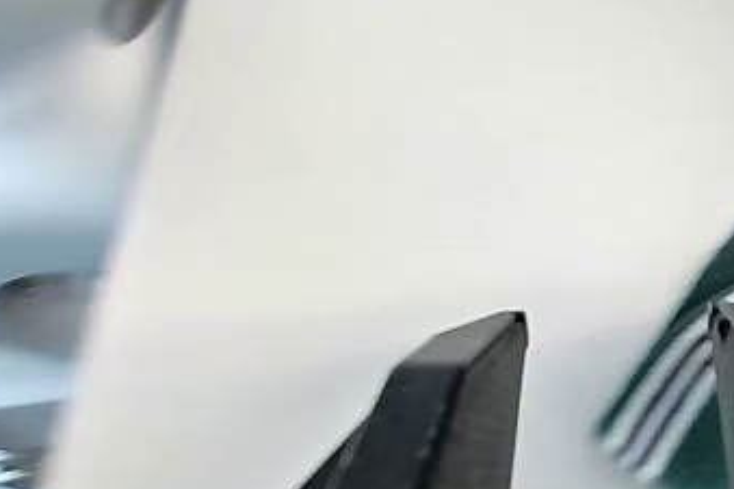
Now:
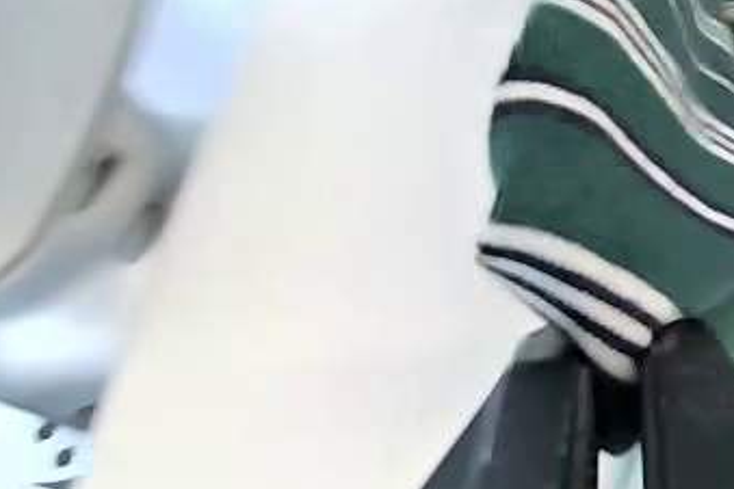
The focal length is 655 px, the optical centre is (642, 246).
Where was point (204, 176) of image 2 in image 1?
out of view
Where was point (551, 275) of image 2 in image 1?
moved
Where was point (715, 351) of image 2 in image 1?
on the gripper
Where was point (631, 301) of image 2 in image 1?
moved
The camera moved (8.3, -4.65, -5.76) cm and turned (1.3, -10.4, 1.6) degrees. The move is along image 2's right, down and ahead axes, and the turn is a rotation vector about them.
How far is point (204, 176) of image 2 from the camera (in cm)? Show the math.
Same point in image 1: out of view, so can't triangulate
Depth by eye ≈ 25.1 cm
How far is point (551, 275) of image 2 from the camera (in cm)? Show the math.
Same point in image 1: it moved, so can't triangulate
Depth by eye ≈ 8.1 cm
